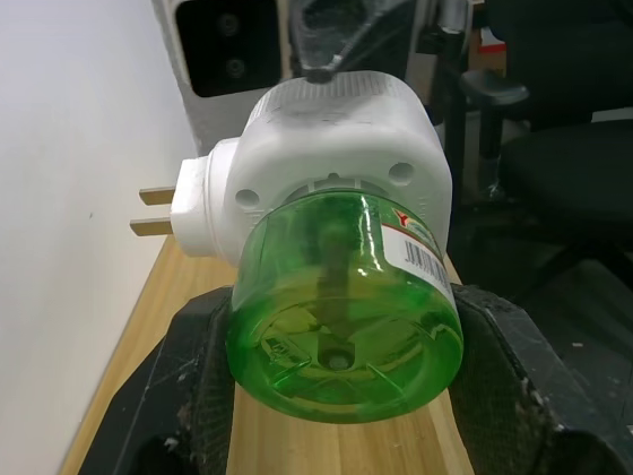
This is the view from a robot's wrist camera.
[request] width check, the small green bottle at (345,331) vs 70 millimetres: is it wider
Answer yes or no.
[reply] no
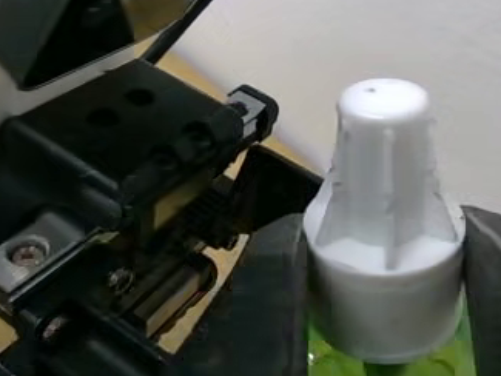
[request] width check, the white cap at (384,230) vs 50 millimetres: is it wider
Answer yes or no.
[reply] no
